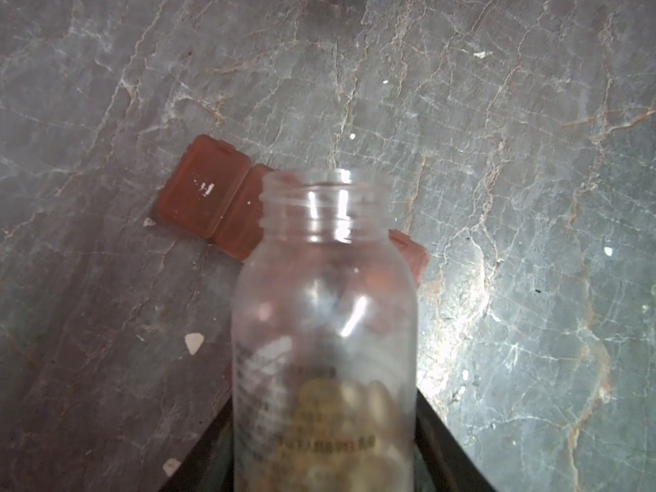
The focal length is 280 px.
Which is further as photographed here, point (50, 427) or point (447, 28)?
point (447, 28)

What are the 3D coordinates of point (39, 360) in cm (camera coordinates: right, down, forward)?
(-13.0, 4.8, 12.3)

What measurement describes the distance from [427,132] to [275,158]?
3.37 inches

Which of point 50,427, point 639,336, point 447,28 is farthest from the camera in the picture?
point 447,28

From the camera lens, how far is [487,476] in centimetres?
12.6

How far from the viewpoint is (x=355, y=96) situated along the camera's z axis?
157 millimetres

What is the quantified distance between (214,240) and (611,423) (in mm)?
200

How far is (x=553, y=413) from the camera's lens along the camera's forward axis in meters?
0.133

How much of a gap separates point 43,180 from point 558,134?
27.9 centimetres

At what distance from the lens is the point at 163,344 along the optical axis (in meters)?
0.127

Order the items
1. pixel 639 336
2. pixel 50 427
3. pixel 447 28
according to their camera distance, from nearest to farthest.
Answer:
pixel 50 427
pixel 639 336
pixel 447 28

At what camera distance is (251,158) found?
0.481ft

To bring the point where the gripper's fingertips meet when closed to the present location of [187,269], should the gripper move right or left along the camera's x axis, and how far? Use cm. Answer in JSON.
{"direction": "left", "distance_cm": 6.6}

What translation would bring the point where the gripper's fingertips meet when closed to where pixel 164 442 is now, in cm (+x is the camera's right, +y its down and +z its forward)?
(-7.0, 3.0, 2.6)

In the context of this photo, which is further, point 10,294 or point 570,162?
point 570,162

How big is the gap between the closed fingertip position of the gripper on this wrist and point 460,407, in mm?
76

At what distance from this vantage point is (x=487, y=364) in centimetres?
13.5

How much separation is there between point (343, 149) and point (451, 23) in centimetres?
10.6

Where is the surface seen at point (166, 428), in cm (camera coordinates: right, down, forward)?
(-7.1, 7.5, 12.1)

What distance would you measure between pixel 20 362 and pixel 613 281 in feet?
0.950

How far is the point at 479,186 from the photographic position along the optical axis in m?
0.152

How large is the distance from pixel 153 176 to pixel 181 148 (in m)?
0.020

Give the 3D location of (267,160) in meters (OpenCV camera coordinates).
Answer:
(-0.032, -0.042, 0.147)

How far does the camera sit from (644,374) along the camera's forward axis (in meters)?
0.139

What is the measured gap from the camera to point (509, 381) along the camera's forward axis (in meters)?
0.134

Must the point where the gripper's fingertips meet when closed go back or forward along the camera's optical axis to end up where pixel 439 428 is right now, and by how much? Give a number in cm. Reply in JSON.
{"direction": "back", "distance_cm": 2.0}

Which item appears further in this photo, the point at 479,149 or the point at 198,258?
the point at 479,149
